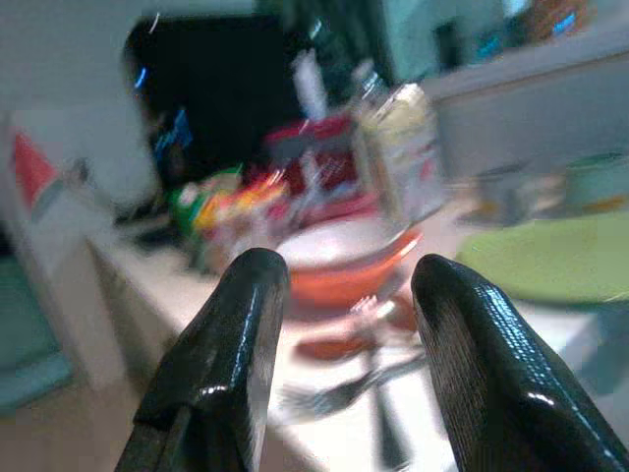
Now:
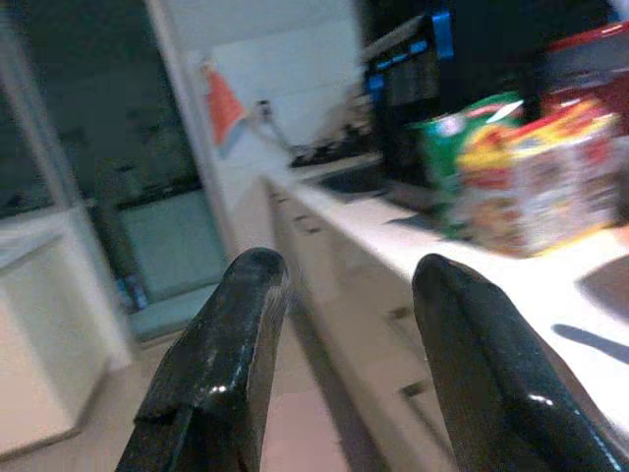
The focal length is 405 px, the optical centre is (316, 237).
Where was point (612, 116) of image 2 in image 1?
[288, 187]
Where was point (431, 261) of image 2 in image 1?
on the gripper
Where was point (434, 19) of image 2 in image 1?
[177, 115]
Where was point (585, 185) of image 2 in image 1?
[275, 232]
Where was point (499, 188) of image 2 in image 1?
[214, 240]
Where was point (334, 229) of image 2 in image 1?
[130, 281]
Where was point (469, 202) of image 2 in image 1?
[206, 249]
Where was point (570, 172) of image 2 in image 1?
[259, 224]
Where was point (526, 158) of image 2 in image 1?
[225, 219]
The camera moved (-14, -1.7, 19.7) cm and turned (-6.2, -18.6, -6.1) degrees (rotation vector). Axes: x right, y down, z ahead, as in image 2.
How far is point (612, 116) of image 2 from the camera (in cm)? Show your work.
Same point in image 1: (288, 187)
Lens distortion: small
Without the rotation = (288, 187) rotated by (6.2, 18.6, 6.1) degrees = (431, 143)
Disparity in x = 431 - 612 = -181 px
Pixels from centre = 431 - 316 = 115 px
Depth = (focal length · move right - pixels from centre · move ahead) / disparity = (405 · (-14) - 115 · 19.7) / (-181) = (-5670 - 2265.5) / (-181) = -7935.5 / (-181) = 43.8 cm
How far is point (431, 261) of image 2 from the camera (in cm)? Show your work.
Same point in image 1: it moves with the camera, so can't triangulate
Estimated depth ≈ 9.5 cm
